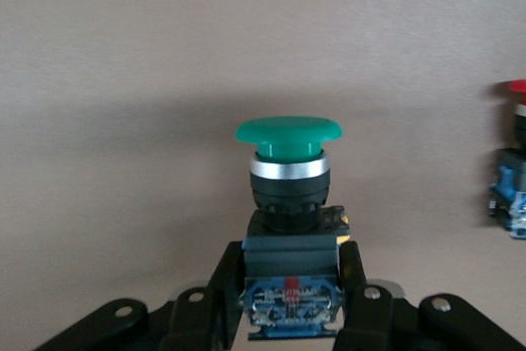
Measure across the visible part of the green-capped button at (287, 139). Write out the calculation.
Real size ≈ 3.4 cm
Opposite edges: (237, 139), (335, 139)
Size in pixels = 335 − 237 = 98 px
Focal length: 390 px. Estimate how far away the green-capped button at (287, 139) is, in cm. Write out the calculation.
Depth = focal length × real size / size in pixels = 390 × 3.4 / 98 = 13.5 cm
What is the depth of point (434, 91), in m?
0.205
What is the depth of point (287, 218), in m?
0.135
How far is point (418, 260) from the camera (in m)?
0.216
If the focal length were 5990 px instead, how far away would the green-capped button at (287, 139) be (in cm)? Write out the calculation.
Depth = focal length × real size / size in pixels = 5990 × 3.4 / 98 = 207.8 cm
